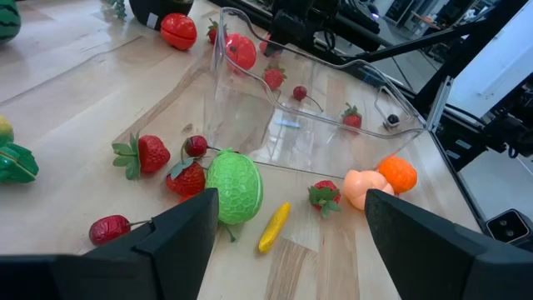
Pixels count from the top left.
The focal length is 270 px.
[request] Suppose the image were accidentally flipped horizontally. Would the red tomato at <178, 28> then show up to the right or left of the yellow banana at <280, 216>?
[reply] right
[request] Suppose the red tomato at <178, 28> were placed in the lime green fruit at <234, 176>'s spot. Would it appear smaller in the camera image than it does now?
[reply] no
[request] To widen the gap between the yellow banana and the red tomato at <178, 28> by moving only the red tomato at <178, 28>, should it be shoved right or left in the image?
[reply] left
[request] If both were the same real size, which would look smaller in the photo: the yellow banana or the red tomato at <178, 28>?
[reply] the red tomato
